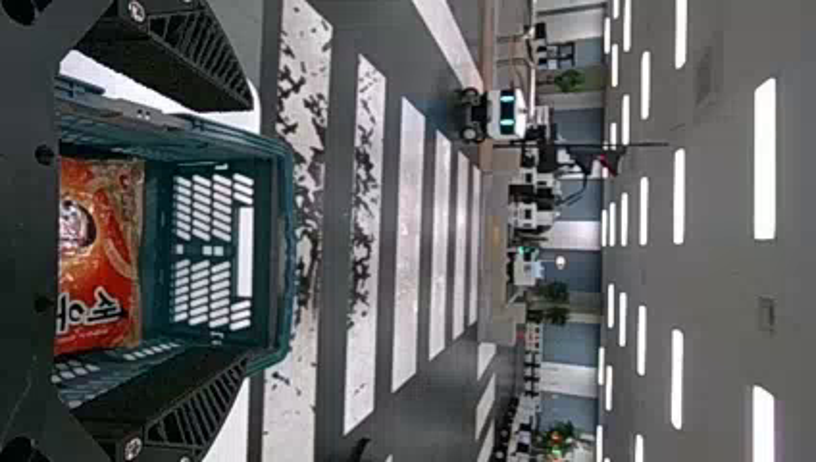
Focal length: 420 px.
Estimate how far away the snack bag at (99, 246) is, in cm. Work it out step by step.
True span ≈ 15.7 cm
Endpoints: (97, 346), (102, 159)
Span in the image = √((102 - 97)² + (346 - 159)²) = 187 px
Depth = focal length × true span / span in the image = 420 × 15.7 / 187 = 35.3 cm
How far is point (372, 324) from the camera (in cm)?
275.5
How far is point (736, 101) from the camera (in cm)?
385.5
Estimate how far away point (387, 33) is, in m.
2.894
